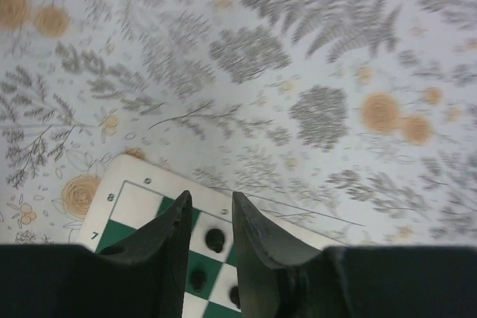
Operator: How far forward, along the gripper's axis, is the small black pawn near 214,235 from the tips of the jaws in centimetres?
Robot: That'd be 3.2 cm.
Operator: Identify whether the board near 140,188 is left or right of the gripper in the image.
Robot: left
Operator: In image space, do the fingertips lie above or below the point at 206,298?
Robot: In the photo, the fingertips are above the point at 206,298.
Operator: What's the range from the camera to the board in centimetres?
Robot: About 25.6 cm.
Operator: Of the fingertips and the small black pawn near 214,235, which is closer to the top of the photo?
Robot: The fingertips are closer to the top edge than the small black pawn near 214,235.
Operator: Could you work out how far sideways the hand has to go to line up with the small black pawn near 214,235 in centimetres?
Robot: 0.1 cm to the right.
